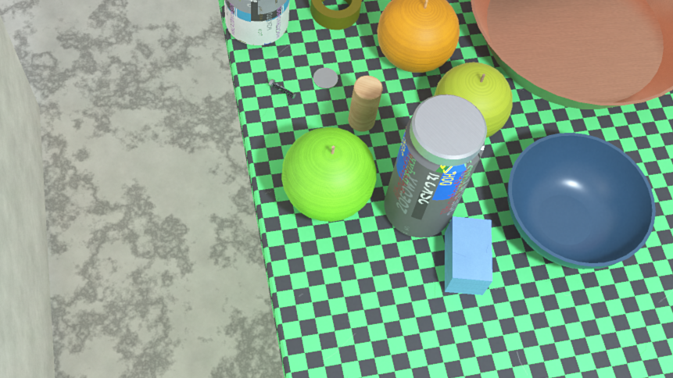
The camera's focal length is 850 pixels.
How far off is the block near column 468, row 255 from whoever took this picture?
Approximately 28.6 in
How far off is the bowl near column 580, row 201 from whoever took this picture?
Approximately 31.3 in
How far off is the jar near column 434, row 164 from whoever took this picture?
Approximately 25.6 in
